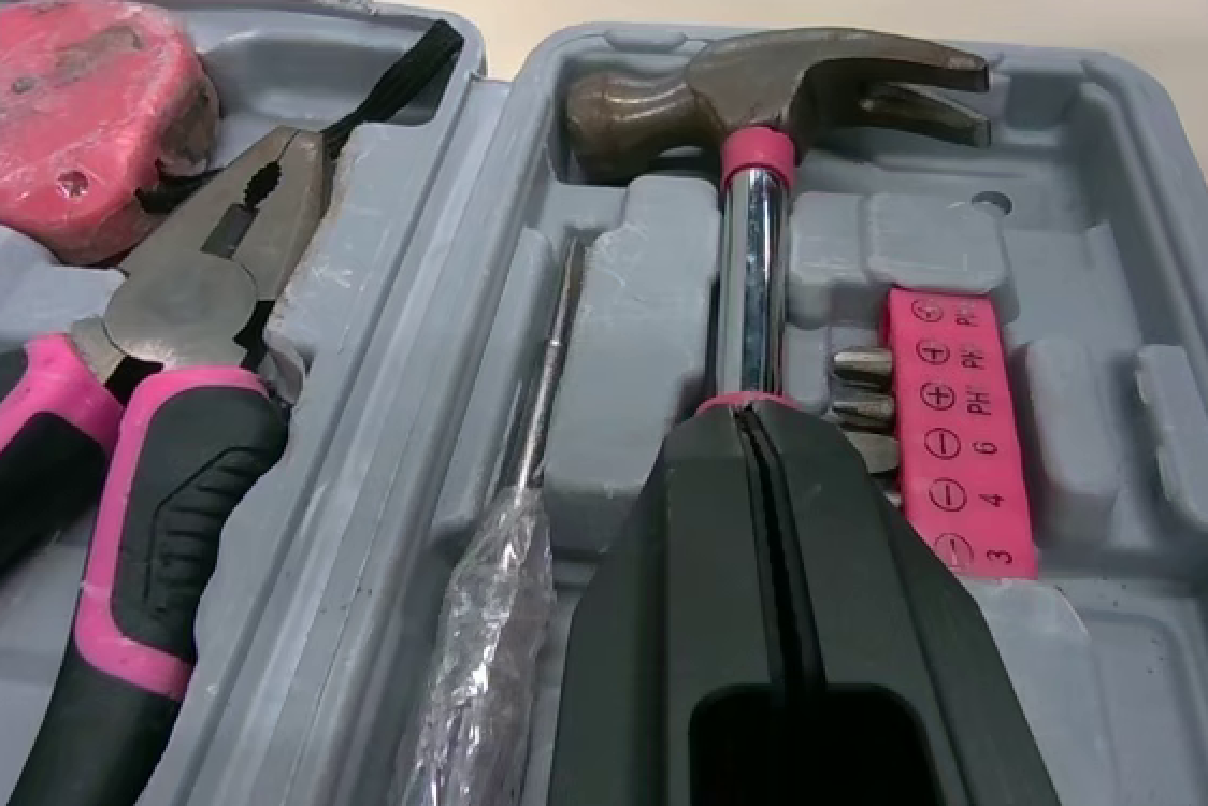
The z-distance from the camera to the hammer is 13 cm.
The z-distance from the camera to the pink bit holder is 11 cm.
The z-distance from the camera to the red tape measure is 15 cm.
